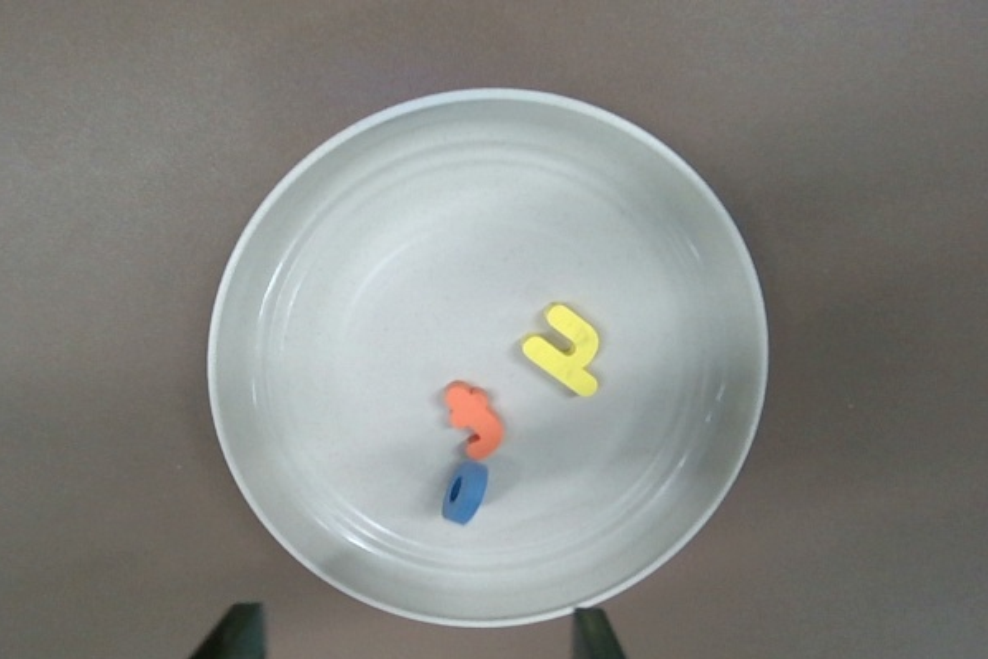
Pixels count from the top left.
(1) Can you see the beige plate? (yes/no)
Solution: yes
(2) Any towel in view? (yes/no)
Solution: no
